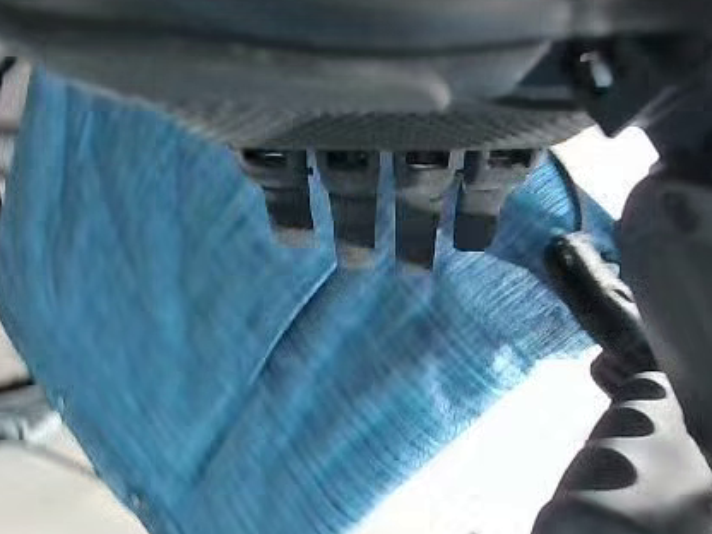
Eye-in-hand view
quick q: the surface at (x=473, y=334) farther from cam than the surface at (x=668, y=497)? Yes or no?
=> Yes.
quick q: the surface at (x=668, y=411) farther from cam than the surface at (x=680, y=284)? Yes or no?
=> Yes.
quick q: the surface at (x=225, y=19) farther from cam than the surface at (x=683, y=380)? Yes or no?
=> No.
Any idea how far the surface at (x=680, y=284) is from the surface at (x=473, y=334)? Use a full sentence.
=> The distance from the surface at (x=680, y=284) to the surface at (x=473, y=334) is 0.180 metres.
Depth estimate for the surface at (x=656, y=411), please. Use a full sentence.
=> By my estimate, the surface at (x=656, y=411) is 0.097 metres from the camera.
